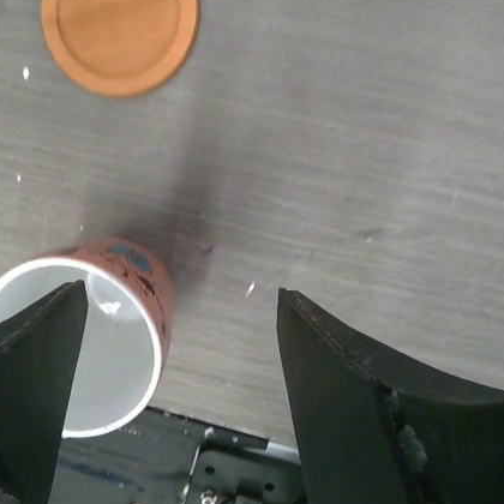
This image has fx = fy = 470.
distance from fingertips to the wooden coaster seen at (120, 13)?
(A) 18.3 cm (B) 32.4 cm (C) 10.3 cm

(A) 18.3 cm

